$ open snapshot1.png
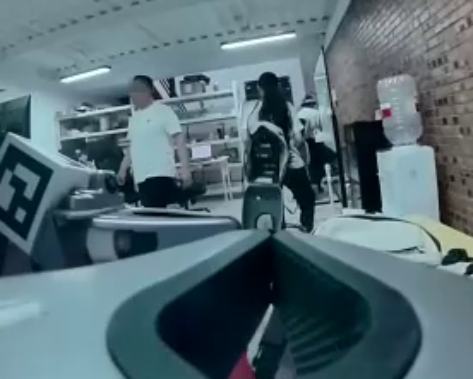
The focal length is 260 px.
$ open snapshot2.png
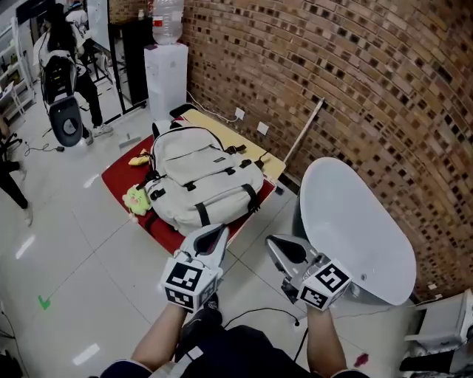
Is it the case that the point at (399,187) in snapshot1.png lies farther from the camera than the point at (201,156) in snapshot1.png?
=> No
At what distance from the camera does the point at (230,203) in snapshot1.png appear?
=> Roughly 14.4 feet
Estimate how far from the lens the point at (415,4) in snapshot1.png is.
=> Roughly 3.6 feet
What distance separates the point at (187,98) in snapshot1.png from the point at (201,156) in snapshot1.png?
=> Roughly 3.6 feet
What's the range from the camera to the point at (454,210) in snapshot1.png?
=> Roughly 4.3 feet
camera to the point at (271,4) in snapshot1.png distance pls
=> Roughly 10.2 feet
